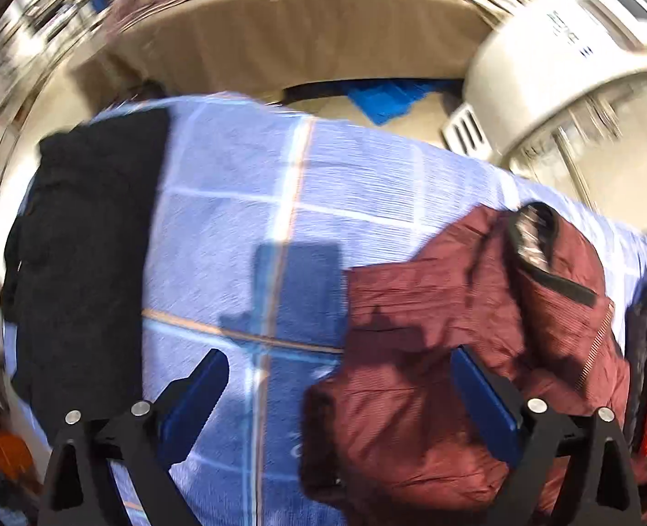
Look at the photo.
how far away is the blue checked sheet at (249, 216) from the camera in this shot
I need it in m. About 0.302 m
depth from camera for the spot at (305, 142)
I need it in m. About 0.321 m
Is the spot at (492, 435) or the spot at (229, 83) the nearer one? The spot at (492, 435)
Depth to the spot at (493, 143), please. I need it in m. About 0.749 m
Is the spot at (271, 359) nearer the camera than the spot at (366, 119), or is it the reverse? The spot at (271, 359)
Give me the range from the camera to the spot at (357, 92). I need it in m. About 1.054 m
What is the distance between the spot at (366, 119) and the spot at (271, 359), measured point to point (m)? About 1.120 m
